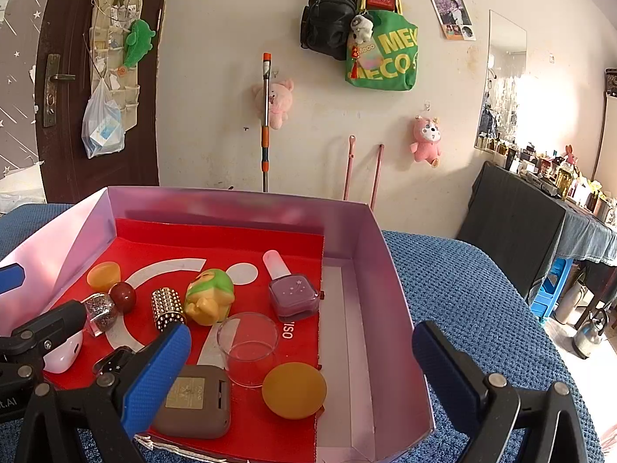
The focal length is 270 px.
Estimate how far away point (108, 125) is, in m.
0.734
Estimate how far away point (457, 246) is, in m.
0.358
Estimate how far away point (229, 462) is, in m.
0.085
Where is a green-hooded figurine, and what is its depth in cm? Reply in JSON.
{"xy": [210, 295], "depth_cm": 18.6}
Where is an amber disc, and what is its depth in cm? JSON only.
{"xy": [294, 389], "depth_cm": 14.0}
